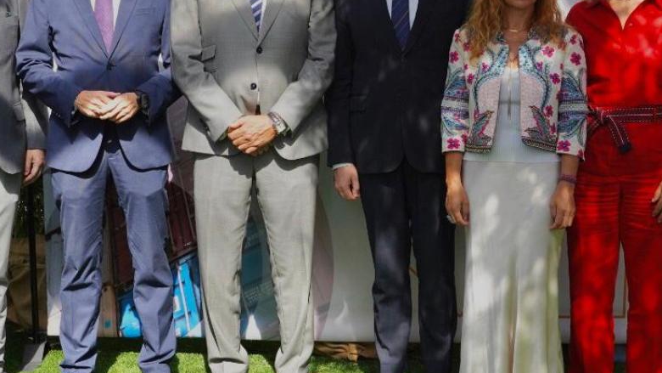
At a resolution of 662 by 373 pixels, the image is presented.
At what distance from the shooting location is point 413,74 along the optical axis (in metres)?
4.12

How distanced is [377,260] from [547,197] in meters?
0.73

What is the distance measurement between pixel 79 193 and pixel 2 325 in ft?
2.18

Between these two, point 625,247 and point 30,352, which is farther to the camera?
point 30,352

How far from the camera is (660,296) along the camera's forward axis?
4033mm

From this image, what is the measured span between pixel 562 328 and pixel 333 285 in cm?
103

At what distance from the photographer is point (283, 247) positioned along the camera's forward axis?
14.3 ft

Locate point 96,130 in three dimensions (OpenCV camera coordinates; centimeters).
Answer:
(-89, -21, 432)

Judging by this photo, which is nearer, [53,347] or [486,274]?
[486,274]

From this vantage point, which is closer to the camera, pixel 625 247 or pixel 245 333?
pixel 625 247

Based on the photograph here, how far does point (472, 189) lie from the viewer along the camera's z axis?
395 centimetres

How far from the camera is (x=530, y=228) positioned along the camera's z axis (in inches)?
153

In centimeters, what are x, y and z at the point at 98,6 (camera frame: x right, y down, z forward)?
(-89, -69, 436)

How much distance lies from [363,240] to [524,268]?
4.06 feet

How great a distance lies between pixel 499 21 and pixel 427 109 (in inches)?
16.6

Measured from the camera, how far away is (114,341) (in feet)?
17.7

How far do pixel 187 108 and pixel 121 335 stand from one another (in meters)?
1.22

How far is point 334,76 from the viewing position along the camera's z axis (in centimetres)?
423

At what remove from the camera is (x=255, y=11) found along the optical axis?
14.0 ft

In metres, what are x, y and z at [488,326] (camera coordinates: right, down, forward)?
(0.55, 0.49, 3.96)

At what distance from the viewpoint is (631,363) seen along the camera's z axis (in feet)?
13.5
